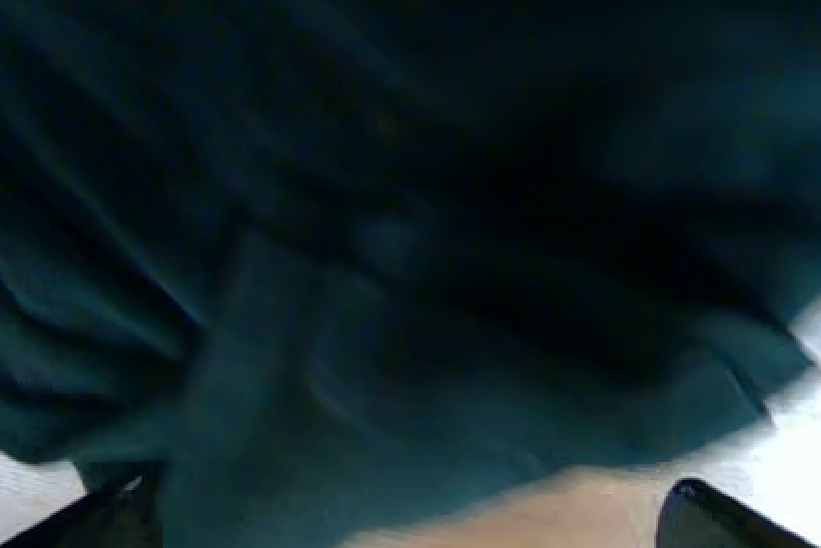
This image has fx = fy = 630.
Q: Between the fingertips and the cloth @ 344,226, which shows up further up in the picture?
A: the cloth @ 344,226
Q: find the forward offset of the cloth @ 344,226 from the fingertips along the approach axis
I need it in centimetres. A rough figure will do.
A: 6
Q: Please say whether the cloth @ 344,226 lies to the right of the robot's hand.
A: nope
